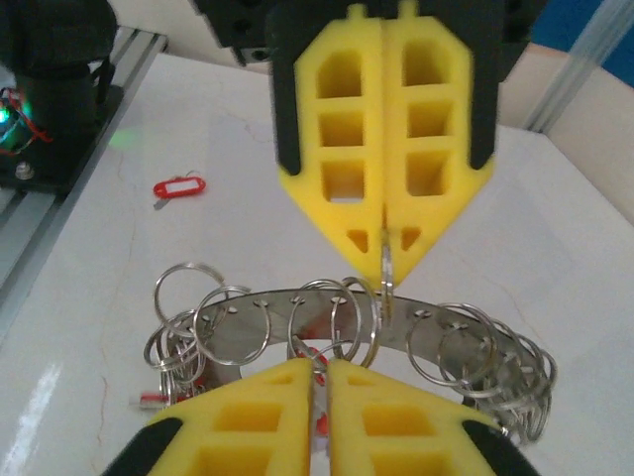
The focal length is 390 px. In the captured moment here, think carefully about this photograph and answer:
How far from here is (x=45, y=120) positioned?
0.36 meters

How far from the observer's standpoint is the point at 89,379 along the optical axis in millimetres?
236

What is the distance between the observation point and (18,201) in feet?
1.05

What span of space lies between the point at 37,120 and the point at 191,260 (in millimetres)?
204

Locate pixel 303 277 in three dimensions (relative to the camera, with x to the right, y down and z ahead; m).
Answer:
(-0.010, 0.034, 0.338)

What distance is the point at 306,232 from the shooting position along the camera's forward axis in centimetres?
37.8

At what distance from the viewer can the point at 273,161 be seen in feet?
1.48

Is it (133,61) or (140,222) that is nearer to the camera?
(140,222)

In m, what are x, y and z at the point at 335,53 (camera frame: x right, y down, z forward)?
(0.004, -0.041, 0.086)

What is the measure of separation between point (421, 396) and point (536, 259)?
43.9cm

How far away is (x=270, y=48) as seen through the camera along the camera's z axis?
0.09m

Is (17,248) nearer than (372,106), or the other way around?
(372,106)

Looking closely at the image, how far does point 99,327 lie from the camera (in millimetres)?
261

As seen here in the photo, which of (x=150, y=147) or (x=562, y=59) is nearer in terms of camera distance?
(x=150, y=147)

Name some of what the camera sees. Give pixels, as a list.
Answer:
- keyring (411,322)

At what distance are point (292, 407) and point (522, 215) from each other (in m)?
0.52

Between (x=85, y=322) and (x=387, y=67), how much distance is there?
0.860 feet

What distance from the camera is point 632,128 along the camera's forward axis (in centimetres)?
61.9
